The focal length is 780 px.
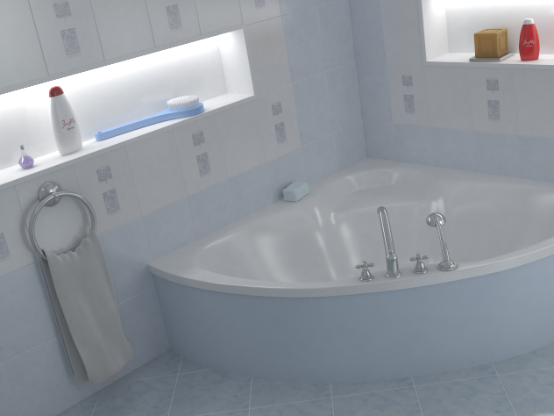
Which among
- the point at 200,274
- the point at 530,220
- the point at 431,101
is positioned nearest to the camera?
the point at 200,274

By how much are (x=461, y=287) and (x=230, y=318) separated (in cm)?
95

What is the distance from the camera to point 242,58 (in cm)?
373

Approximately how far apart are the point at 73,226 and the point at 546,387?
1973mm

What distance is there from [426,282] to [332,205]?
1.12 meters

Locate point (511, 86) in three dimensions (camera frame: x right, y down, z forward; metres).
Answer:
(1.10, -0.57, 3.61)

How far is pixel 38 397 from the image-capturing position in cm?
320

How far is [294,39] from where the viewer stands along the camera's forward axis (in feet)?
12.8

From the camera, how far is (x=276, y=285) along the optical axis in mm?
3069

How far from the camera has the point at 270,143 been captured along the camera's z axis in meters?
3.89

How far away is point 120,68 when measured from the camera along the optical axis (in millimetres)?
3467

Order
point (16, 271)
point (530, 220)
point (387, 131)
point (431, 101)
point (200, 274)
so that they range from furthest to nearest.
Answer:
point (387, 131) > point (431, 101) > point (530, 220) > point (200, 274) > point (16, 271)

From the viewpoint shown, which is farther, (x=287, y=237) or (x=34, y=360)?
(x=287, y=237)

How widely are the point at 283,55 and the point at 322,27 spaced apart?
1.02 feet

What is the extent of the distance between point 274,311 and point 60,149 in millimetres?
1091

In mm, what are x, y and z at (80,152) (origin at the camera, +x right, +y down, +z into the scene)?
(-806, -227, 3240)

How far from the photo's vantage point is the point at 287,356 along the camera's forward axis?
3.17 meters

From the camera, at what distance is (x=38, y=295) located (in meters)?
3.14

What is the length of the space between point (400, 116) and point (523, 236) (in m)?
0.95

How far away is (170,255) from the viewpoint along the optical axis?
3527 mm

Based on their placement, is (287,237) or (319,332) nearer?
(319,332)

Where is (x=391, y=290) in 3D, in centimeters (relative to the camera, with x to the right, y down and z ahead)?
(44, 31, 296)

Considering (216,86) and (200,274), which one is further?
(216,86)
